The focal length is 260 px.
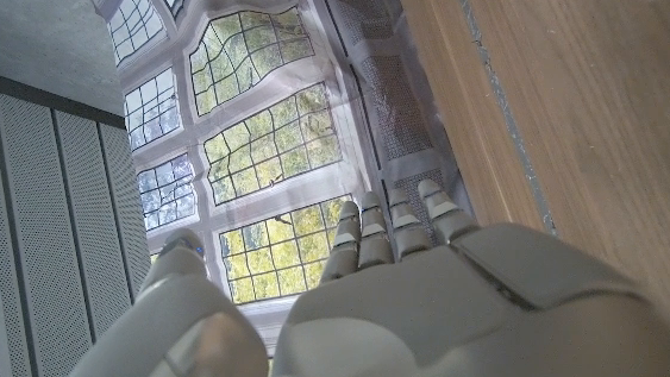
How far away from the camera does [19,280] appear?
95.5 centimetres

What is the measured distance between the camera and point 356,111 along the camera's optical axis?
0.557 m

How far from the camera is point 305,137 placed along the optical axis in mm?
568

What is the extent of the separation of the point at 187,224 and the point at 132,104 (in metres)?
0.393

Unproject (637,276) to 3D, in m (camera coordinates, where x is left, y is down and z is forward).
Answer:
(-0.213, 0.057, 0.189)

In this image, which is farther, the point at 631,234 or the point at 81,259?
the point at 81,259

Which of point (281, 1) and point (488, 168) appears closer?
point (488, 168)

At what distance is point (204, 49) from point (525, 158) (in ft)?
2.395

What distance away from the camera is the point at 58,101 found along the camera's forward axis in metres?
1.267

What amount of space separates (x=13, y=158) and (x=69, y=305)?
59.2cm

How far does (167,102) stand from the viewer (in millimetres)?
725

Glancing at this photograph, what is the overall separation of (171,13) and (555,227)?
0.916 meters

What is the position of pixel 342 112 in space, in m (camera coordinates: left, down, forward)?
(-0.014, -0.144, 0.560)

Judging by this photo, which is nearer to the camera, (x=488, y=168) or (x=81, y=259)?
(x=488, y=168)

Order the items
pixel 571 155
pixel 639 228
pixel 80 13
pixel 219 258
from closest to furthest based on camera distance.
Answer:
pixel 639 228 → pixel 571 155 → pixel 219 258 → pixel 80 13

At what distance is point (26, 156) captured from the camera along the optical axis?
3.574 ft

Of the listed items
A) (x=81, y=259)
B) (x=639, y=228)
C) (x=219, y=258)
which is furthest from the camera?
(x=81, y=259)

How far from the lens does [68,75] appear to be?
1.207 meters

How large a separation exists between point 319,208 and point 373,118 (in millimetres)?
205

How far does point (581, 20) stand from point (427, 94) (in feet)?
1.360

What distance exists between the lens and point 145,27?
30.66 inches

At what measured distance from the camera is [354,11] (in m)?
0.609

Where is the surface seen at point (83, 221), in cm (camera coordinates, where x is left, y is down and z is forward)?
(117.7, 14.5, 120.4)
